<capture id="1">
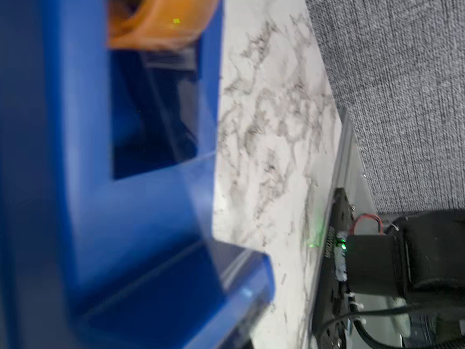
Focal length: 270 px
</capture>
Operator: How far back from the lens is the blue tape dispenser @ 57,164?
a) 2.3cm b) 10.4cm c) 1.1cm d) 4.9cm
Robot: d)
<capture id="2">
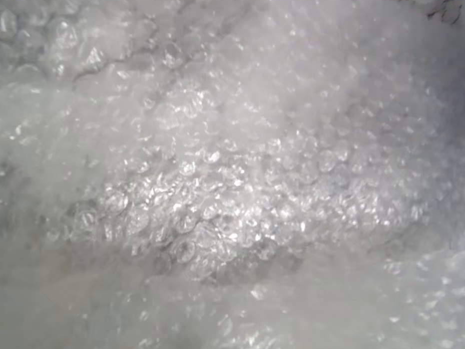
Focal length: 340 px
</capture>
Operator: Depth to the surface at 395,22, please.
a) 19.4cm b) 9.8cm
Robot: a)
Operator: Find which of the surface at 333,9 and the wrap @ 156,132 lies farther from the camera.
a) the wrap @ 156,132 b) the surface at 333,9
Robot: b)
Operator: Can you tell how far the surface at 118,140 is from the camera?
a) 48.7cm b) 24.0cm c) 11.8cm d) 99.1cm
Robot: c)
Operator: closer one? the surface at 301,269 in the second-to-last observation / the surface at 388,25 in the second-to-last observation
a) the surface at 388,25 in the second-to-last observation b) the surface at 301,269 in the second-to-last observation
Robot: b)
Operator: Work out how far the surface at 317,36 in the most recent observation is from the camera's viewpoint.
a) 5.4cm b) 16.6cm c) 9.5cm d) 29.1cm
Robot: b)
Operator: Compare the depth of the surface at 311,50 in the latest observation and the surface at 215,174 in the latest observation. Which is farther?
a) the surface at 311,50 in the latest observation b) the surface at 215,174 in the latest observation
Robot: a)
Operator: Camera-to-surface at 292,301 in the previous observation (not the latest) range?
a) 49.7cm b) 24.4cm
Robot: b)
